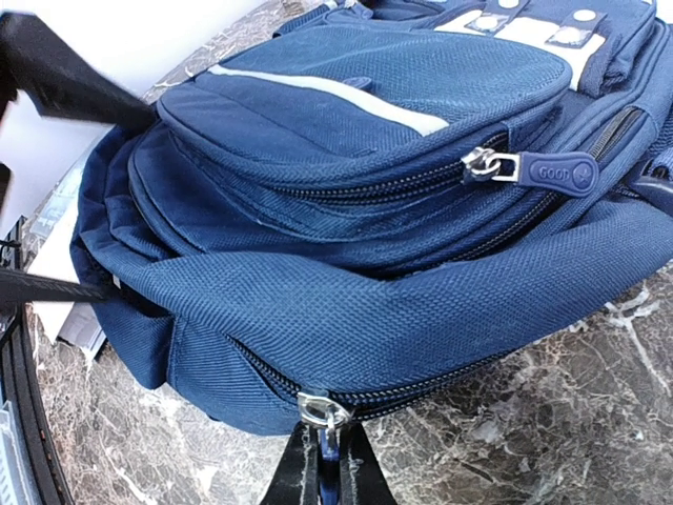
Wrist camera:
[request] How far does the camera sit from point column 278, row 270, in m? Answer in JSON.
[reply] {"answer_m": 0.08}
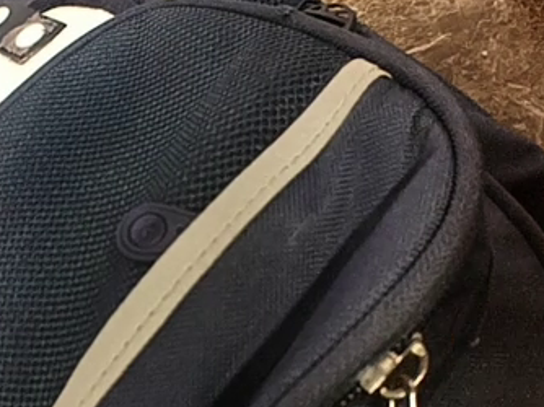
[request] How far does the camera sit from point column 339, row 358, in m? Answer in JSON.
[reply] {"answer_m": 0.09}
